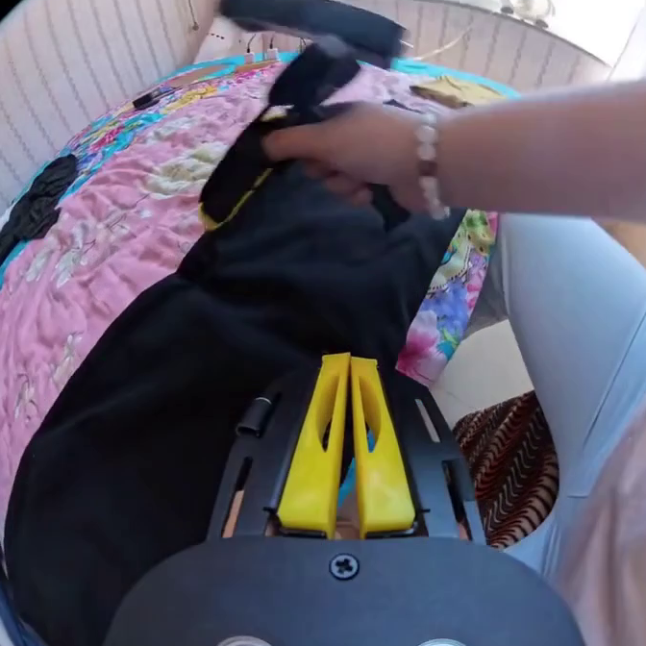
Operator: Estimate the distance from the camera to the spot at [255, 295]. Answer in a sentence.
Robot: From where the picture was taken, the spot at [255, 295] is about 25cm away.
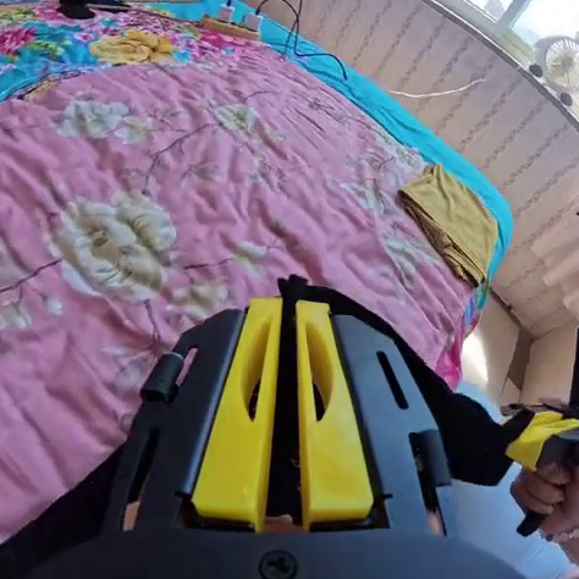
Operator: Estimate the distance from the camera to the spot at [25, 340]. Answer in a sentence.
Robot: From where the picture was taken, the spot at [25, 340] is about 32cm away.
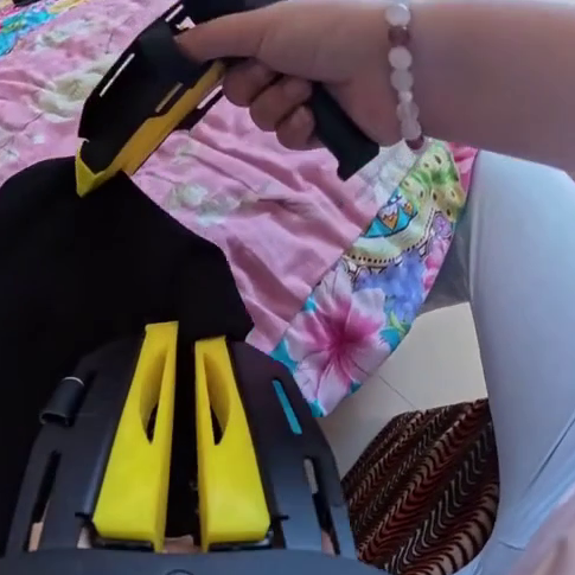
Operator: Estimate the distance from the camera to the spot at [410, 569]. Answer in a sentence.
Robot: From where the picture was taken, the spot at [410, 569] is about 28cm away.
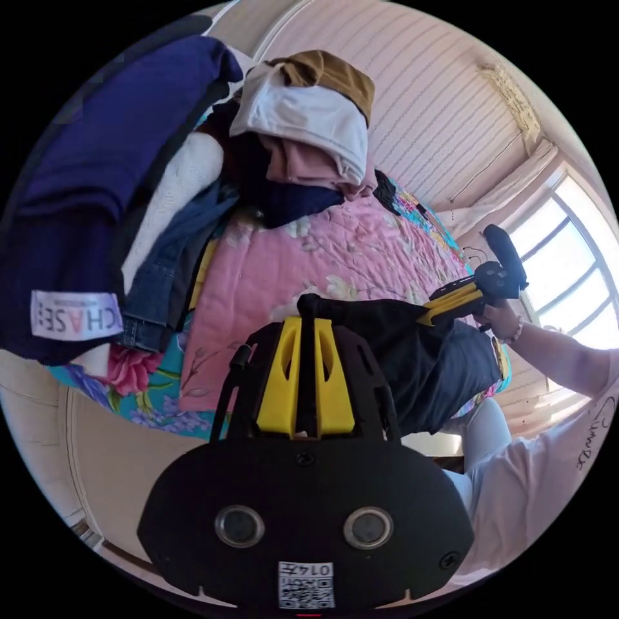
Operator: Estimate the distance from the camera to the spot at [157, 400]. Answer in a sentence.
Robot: From where the picture was taken, the spot at [157, 400] is about 15cm away.
